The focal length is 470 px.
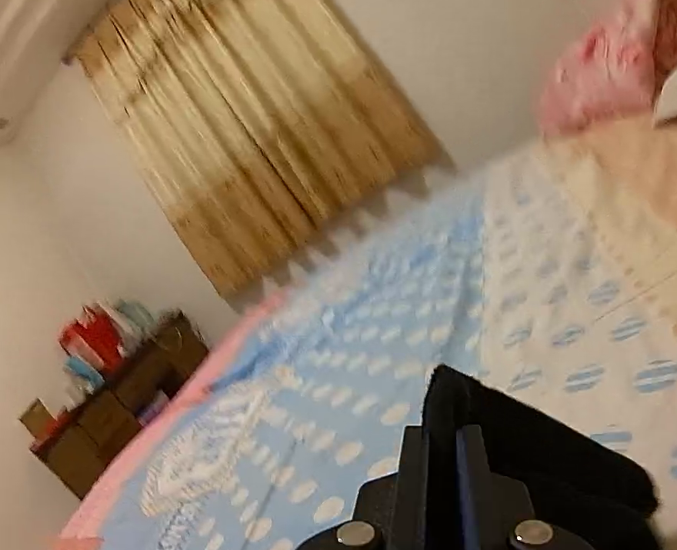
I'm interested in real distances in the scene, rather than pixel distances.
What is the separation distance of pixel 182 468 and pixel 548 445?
0.728 m

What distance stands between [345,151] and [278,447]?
196.8cm

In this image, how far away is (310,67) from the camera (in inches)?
87.77

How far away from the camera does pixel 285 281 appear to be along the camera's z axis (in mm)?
2698

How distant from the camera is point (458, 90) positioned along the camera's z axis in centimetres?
210.2

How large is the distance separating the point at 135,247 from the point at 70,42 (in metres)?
1.493

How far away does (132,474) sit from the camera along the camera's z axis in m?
0.837

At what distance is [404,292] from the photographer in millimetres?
748

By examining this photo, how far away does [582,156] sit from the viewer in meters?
0.747

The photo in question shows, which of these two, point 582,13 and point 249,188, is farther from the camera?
point 249,188

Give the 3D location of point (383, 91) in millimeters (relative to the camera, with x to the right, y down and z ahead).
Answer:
(188, -890, 2178)

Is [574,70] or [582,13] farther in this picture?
[582,13]

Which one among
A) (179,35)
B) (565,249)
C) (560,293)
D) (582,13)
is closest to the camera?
(560,293)

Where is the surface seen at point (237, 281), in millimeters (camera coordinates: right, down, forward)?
(-592, 34, 2721)

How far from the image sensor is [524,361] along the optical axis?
0.357m

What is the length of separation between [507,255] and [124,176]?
2.764 meters

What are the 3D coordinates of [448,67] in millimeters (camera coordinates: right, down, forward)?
(483, -1007, 2079)

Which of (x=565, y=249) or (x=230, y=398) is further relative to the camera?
(x=230, y=398)

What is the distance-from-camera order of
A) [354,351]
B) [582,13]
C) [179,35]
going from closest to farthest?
[354,351] < [582,13] < [179,35]

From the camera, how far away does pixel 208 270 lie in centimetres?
274.9

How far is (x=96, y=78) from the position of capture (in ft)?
8.369

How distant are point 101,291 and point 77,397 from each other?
2.792ft

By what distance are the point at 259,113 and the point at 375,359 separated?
2.082 meters
